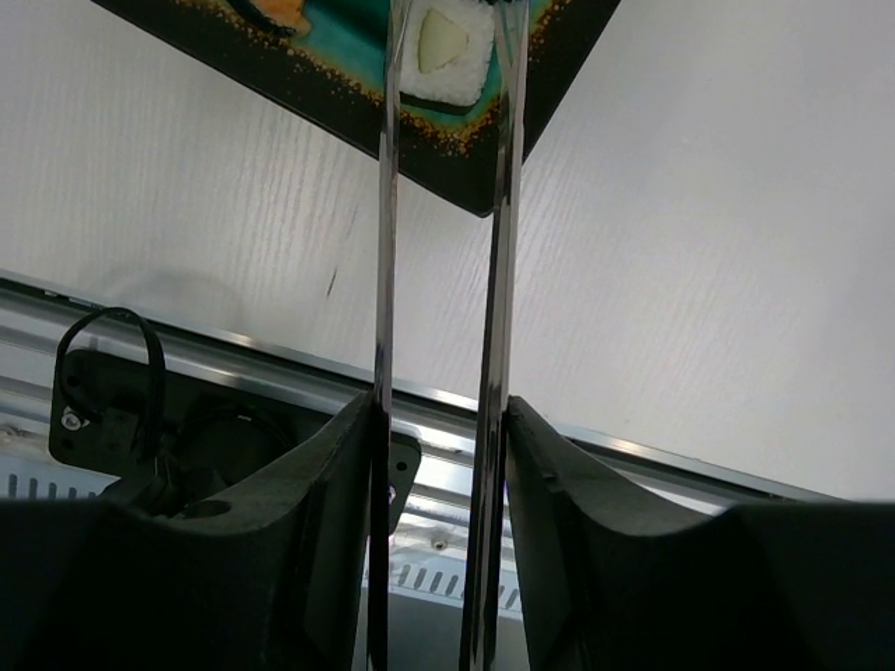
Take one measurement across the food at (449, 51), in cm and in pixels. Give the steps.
Physical span ≈ 3.4 cm
Endpoints: (405, 44), (489, 58)
Span in pixels = √((489 - 405)² + (58 - 44)²) = 85 px
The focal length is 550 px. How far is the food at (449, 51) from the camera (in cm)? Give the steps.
Depth = focal length × physical span / span in pixels = 550 × 3.4 / 85 = 22.0 cm
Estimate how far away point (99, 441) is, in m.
0.301
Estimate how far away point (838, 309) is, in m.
0.301
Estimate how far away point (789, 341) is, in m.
0.307
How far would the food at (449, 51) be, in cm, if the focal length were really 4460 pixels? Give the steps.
Depth = focal length × physical span / span in pixels = 4460 × 3.4 / 85 = 178.4 cm
